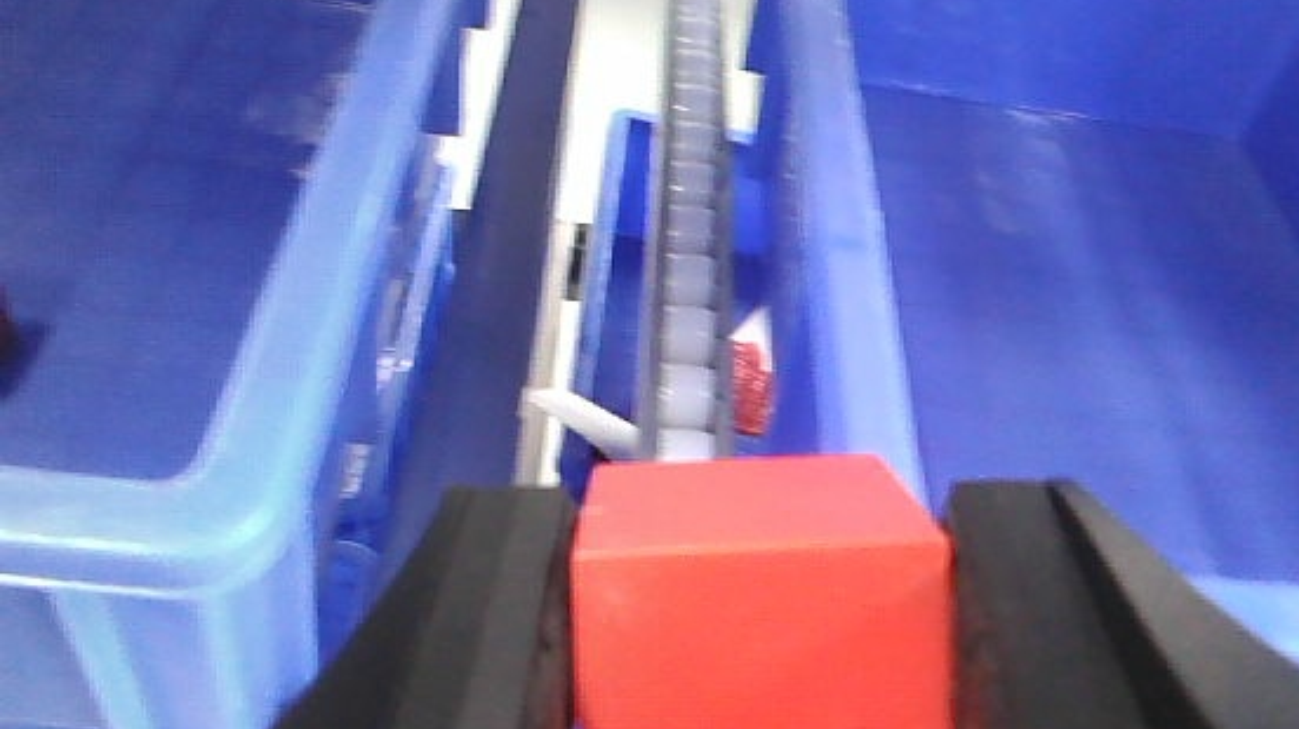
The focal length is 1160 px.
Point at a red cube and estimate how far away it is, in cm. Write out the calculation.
Location: (765, 600)
Edges: (578, 657), (950, 651)
Apparent size = √((950 − 578)² + (657 − 651)²) = 372 px
Physical size ≈ 3.2 cm
Distance = focal length × physical size / apparent size = 1160 × 3.2 / 372 = 10.0 cm
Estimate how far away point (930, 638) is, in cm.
10.2
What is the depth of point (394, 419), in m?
0.43
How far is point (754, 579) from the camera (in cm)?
9.7
